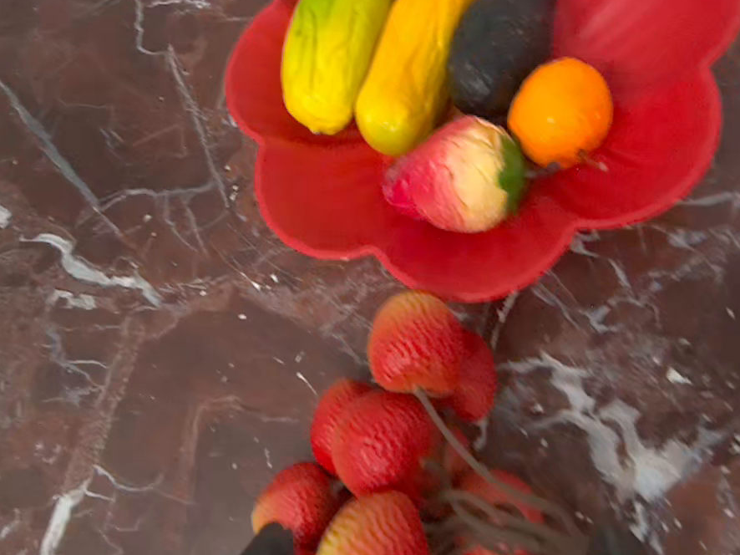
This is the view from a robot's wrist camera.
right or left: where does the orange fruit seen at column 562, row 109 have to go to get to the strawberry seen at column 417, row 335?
left
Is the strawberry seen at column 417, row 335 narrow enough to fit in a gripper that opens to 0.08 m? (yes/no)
yes
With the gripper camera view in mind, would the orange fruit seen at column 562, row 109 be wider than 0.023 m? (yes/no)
yes
